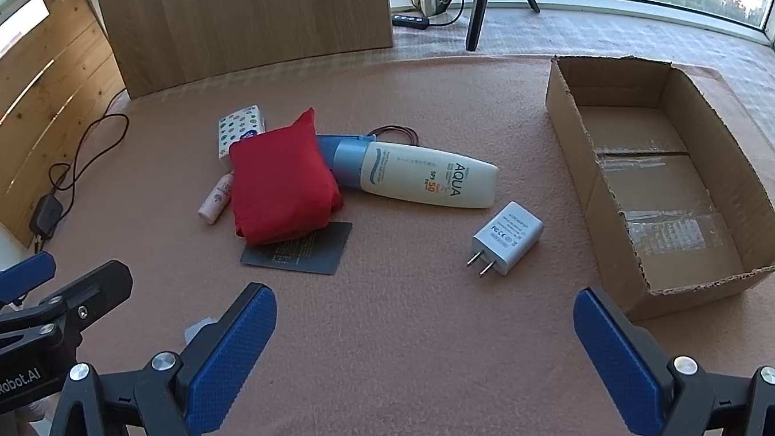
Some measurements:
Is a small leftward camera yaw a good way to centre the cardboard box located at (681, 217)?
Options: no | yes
no

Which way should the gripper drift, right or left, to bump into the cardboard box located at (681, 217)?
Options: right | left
right

